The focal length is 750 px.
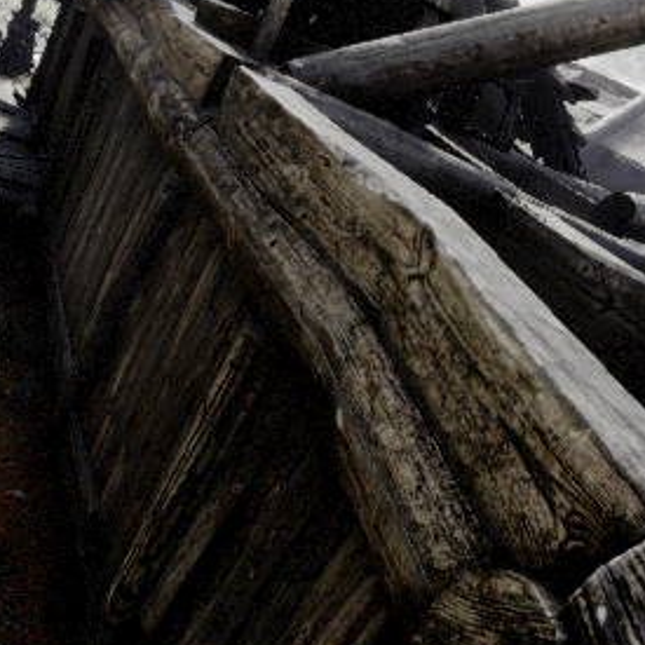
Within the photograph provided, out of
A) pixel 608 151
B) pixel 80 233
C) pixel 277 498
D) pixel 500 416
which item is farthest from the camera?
pixel 608 151

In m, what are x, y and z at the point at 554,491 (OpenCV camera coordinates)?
(0.59, 0.44, 1.94)

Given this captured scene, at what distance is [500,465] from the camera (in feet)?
6.97

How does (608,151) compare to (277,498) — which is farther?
(608,151)

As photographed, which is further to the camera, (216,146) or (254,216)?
(216,146)

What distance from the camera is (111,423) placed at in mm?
5272

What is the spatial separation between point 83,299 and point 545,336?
5.46m

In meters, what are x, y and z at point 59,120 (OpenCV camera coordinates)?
(-3.64, -2.68, 10.64)

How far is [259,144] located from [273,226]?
2.47ft

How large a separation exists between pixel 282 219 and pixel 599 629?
2.68 metres

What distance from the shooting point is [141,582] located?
3.86 metres

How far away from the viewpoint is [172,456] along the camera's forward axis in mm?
4204

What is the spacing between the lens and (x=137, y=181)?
661cm

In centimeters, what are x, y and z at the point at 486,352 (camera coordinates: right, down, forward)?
(49, 11, 236)

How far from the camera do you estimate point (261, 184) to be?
4.20m

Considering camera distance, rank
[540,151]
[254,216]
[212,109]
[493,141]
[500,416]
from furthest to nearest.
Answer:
1. [540,151]
2. [493,141]
3. [212,109]
4. [254,216]
5. [500,416]

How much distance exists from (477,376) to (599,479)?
1.90 ft

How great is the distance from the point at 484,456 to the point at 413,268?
35.3 inches

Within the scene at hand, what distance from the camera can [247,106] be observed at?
4769mm

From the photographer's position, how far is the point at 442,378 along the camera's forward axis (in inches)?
97.9

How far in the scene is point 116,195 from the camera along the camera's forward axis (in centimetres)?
710

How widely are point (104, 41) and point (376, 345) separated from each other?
25.3 feet

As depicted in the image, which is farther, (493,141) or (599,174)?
(599,174)
